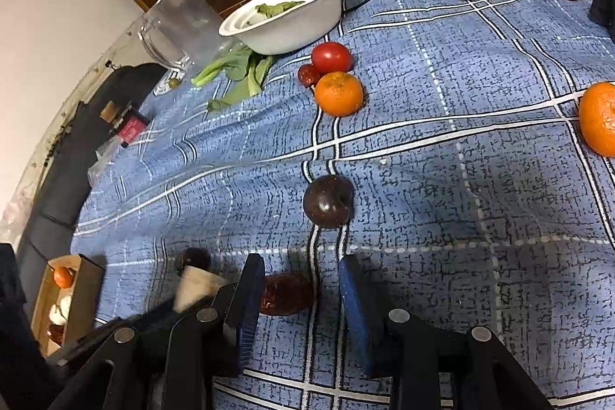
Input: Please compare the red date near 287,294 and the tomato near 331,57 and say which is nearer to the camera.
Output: red date
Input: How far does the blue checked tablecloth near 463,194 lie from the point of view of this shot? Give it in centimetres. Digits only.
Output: 10.9
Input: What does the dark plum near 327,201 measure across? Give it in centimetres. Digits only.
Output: 2.6
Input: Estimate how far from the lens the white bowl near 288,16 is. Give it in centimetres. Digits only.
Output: 22.1
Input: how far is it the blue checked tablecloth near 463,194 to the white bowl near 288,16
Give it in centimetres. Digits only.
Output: 21.2
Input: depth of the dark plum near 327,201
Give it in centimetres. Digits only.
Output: 13.5
